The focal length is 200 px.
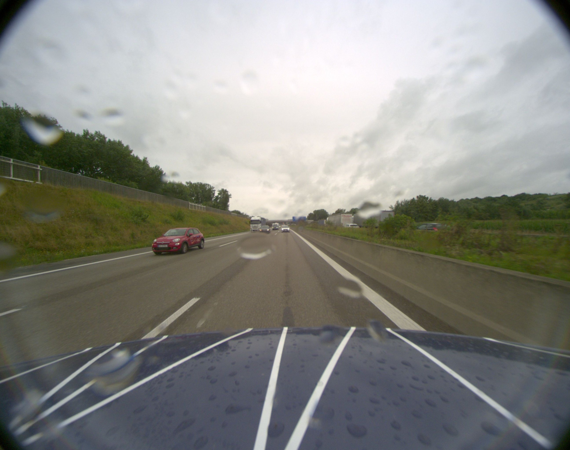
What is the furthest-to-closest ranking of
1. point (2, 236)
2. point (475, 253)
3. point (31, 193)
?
point (31, 193)
point (2, 236)
point (475, 253)

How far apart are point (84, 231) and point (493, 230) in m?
25.2

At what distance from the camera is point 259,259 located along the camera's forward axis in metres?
9.86

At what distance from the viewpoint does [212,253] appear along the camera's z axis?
12.8 metres

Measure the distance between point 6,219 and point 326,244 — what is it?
21843mm

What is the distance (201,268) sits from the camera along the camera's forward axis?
8290 mm

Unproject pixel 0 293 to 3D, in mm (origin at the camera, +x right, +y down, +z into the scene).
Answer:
(-8114, 1889, 5687)

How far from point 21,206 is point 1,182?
3.66 meters

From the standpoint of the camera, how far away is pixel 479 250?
436cm

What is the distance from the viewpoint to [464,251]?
17.2 feet

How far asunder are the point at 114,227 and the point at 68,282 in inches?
697

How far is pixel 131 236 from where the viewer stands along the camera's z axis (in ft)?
68.9

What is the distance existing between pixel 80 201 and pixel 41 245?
34.7 ft

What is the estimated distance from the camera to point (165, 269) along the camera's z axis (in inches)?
321

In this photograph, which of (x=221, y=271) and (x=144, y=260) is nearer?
(x=221, y=271)

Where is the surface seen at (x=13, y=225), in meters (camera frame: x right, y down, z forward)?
(-18.60, -0.10, 13.65)

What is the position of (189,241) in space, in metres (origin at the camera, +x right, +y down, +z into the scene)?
(-6.19, 0.93, 12.76)

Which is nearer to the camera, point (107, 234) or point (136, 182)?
point (107, 234)

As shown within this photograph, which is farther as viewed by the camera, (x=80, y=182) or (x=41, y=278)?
(x=80, y=182)

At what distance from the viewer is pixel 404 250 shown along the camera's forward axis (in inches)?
217

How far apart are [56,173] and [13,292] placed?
985 inches

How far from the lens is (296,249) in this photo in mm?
13066

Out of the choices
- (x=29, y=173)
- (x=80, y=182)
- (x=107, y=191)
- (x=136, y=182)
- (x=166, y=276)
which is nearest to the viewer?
(x=166, y=276)
